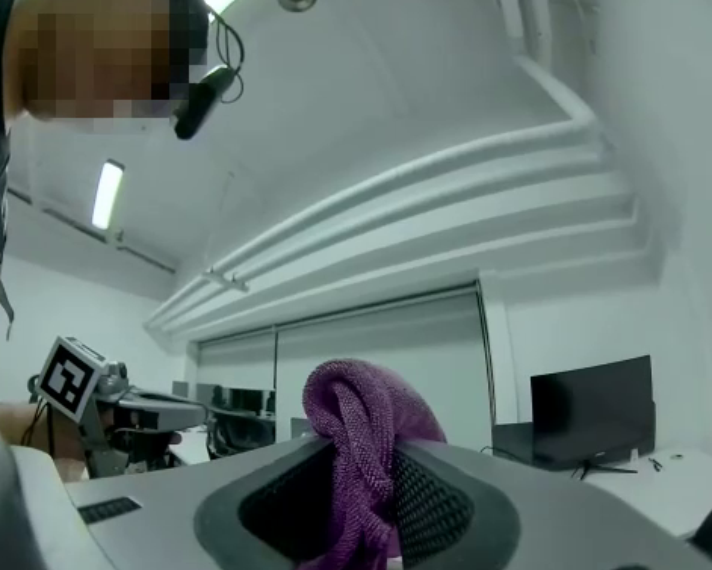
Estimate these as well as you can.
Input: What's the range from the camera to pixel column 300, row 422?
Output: Its depth is about 4.3 feet.
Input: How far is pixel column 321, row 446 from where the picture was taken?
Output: Close to 0.3 feet.
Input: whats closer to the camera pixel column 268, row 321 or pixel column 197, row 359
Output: Pixel column 268, row 321 sits closer.
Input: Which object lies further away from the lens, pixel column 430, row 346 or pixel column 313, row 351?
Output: pixel column 313, row 351
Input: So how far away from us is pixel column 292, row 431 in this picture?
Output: It's 4.3 feet away.
